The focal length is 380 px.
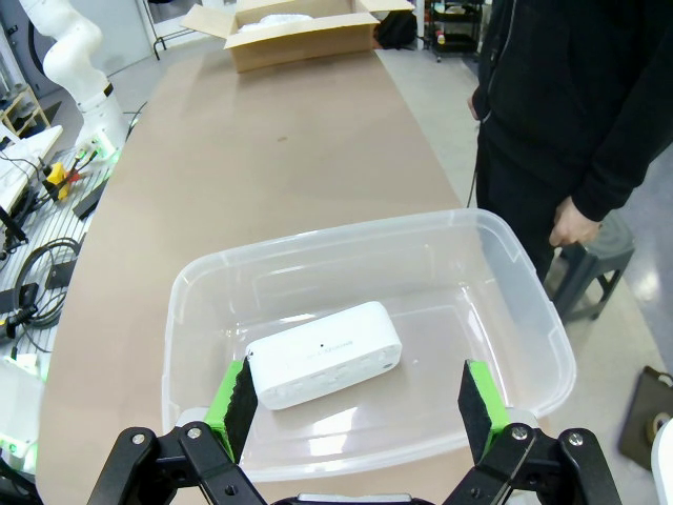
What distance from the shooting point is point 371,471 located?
0.312 meters

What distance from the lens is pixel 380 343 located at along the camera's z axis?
31.9 cm

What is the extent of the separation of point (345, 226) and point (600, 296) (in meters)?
1.476

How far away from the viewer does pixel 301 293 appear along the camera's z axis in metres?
0.405

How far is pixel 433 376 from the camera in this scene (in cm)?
36.5

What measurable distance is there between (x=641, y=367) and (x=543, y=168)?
1.205 meters

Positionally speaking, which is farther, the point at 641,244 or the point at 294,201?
the point at 641,244

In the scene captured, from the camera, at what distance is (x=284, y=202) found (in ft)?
1.779

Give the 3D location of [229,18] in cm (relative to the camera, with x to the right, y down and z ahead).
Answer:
(-30.8, -69.9, 90.6)

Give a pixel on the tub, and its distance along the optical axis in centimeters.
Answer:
(515, 264), 32.8 centimeters

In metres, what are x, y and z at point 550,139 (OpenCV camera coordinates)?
(0.341, -0.196, 0.520)

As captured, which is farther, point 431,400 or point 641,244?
point 641,244

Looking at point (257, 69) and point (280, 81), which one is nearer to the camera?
point (280, 81)

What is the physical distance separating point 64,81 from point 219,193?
0.644 metres

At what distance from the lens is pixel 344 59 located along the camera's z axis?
84.5cm

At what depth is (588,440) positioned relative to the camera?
0.255 ft

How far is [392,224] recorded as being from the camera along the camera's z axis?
360 millimetres

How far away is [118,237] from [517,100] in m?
0.681
